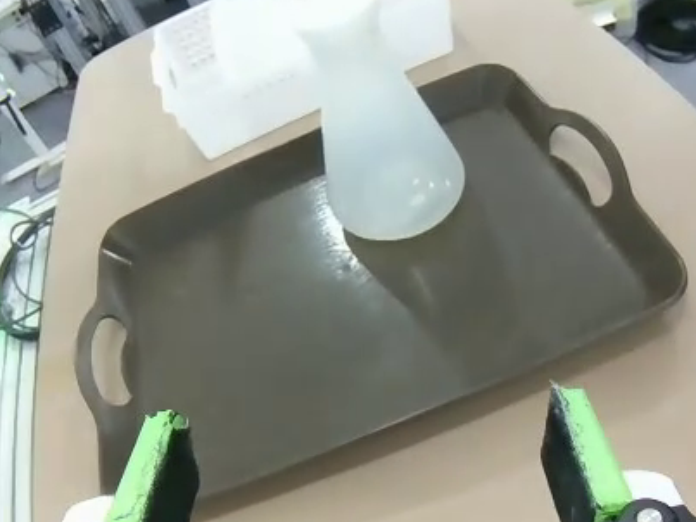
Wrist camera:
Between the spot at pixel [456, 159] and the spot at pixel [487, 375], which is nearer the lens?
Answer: the spot at pixel [487, 375]
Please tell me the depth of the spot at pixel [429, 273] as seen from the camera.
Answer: 42.6 centimeters
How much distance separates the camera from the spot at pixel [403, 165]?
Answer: 41.0 centimeters
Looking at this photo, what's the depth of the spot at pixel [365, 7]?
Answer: 34.1 centimeters
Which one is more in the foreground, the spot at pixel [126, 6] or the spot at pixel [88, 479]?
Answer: the spot at pixel [88, 479]
